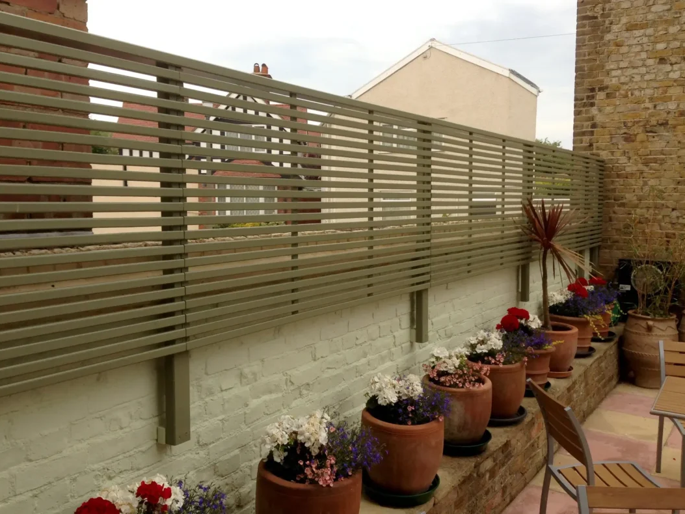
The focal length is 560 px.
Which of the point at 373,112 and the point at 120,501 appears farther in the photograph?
the point at 373,112

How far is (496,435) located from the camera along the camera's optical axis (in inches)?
136

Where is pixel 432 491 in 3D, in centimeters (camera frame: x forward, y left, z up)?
(269, -43, -113)

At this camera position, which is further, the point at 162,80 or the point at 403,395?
the point at 403,395

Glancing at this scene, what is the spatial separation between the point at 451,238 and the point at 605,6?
536 cm

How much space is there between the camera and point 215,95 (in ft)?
6.77

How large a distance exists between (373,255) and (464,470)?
125cm

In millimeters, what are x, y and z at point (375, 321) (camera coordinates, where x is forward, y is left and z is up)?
(3241, -193, -375)

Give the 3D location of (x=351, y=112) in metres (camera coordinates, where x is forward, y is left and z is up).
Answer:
(2.86, -0.05, 0.74)

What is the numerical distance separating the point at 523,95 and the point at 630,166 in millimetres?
9292

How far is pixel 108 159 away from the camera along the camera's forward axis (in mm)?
1721

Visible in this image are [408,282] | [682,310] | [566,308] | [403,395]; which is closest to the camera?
[403,395]

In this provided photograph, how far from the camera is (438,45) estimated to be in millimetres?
16182

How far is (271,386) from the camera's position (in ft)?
8.19

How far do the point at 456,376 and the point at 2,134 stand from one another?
2.61 meters

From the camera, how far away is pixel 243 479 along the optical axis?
7.80 ft

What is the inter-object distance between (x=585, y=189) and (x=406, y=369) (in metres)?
4.37

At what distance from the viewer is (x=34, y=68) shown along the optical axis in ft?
5.01

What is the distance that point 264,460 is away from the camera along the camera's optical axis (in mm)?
2243

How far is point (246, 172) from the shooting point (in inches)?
88.0

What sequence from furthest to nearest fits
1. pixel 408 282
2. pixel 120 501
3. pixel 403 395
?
1. pixel 408 282
2. pixel 403 395
3. pixel 120 501

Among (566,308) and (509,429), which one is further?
(566,308)

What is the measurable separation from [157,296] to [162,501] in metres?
0.64
